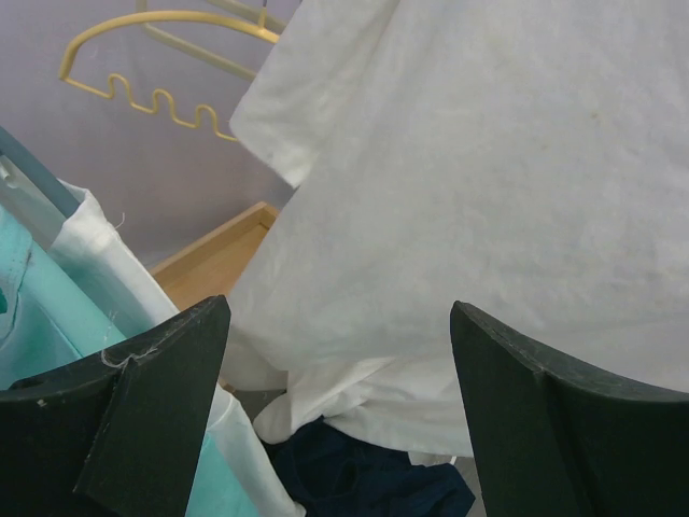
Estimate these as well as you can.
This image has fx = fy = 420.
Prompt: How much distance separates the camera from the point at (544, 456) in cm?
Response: Around 8.1 cm.

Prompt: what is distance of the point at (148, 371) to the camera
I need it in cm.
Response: Around 8.8 cm.

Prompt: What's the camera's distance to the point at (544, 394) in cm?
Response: Around 8.1 cm.

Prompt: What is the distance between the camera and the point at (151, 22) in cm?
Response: Around 50.2 cm.

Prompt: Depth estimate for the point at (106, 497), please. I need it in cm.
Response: Around 7.6 cm.

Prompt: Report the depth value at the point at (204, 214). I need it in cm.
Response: Around 78.8 cm.

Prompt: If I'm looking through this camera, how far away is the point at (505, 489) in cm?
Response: Around 9.9 cm.

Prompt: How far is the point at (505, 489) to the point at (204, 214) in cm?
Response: Around 76.4 cm.

